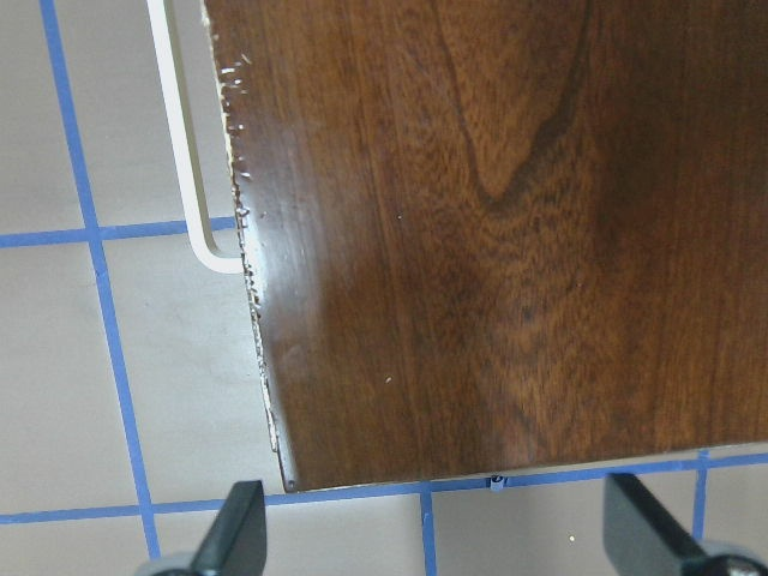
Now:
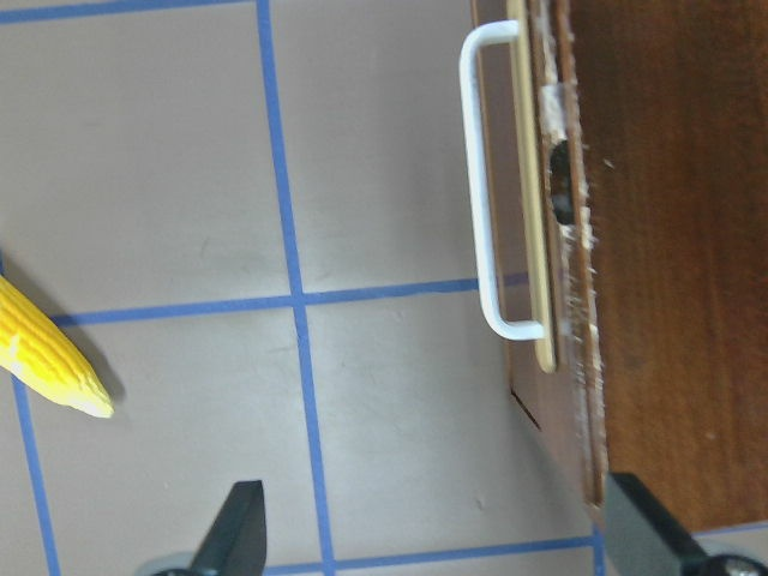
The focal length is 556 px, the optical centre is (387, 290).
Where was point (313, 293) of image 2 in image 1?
[109, 227]
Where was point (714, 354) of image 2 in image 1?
[386, 291]
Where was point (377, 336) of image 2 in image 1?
[181, 275]
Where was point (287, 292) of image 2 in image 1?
[81, 225]
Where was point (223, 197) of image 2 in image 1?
[3, 120]
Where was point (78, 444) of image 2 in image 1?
out of view
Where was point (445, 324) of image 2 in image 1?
hidden
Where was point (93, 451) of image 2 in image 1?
out of view
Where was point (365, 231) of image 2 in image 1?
[161, 159]
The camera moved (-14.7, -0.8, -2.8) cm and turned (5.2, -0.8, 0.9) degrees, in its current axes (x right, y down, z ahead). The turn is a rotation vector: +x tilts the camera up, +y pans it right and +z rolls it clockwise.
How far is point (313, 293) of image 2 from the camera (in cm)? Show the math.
Match in image 1: (109, 227)
Lens distortion: small
Without the rotation = (109, 227) rotated by (-5.2, 0.8, -0.9) degrees = (120, 282)
Shift in x = 120 − 313 = -193 px
Pixels from centre = 120 − 387 = -267 px
Depth = (focal length × move right − pixels from centre × move ahead) ÷ shift = (556 × (-14.7) − (-267) × (-2.8)) ÷ (-193) = (-8173.2 − 747.6) ÷ (-193) = -8920.8 ÷ (-193) = 46.2 cm
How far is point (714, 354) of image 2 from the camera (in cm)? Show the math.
Match in image 1: (386, 291)
Lens distortion: small
Without the rotation = (386, 291) rotated by (-5.2, 0.8, -0.9) degrees = (394, 342)
Shift in x = 394 − 714 = -320 px
Pixels from centre = 394 − 387 = 7 px
Depth = (focal length × move right − pixels from centre × move ahead) ÷ shift = (556 × (-14.7) − 7 × (-2.8)) ÷ (-320) = (-8173.2 − (-19.6)) ÷ (-320) = -8153.6 ÷ (-320) = 25.5 cm
